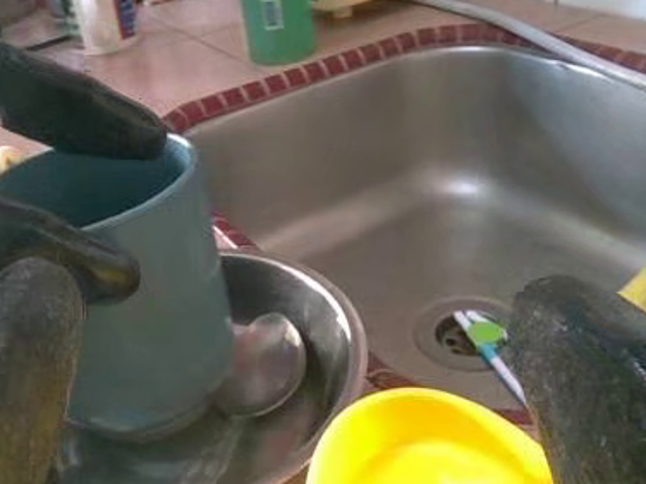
Point 201,464 is at a depth of twenty-three centimetres.
Along the optical axis, point 353,60 lies beyond point 64,381 by fifty-one centimetres.
The camera sees point 401,141 at a depth of sixty-five centimetres.
